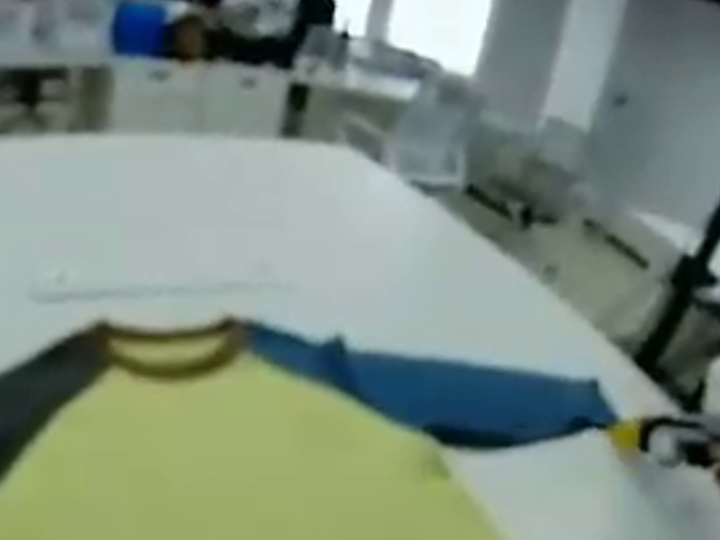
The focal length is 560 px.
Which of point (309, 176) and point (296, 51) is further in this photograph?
point (296, 51)

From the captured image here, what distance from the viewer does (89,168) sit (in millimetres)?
813

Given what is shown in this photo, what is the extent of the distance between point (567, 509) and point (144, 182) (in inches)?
28.08

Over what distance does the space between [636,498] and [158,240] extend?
599 millimetres

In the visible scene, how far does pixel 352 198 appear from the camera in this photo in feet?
3.221

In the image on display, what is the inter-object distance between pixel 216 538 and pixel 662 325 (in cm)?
90.2

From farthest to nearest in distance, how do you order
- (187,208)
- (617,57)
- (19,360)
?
(617,57)
(187,208)
(19,360)

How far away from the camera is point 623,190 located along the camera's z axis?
4753 millimetres

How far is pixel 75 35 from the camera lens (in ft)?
6.786

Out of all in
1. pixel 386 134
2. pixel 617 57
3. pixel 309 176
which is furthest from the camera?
pixel 617 57

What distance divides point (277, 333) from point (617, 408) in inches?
16.62

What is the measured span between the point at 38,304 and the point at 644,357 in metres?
0.979

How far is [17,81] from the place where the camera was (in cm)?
382.7

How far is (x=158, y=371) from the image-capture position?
427 millimetres

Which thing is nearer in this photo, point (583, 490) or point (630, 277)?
point (583, 490)

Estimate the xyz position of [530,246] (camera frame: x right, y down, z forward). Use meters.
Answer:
(1.224, -0.210, 3.931)

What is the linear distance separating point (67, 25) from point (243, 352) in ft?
7.217

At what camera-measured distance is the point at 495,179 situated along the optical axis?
12.265 feet

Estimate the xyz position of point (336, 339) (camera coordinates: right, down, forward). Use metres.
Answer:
(-0.023, 0.065, 0.534)

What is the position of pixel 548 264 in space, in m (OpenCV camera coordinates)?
(1.298, -0.086, 3.727)

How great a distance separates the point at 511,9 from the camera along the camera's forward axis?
418.1cm

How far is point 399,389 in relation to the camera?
505 mm

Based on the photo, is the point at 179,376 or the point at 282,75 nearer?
the point at 179,376
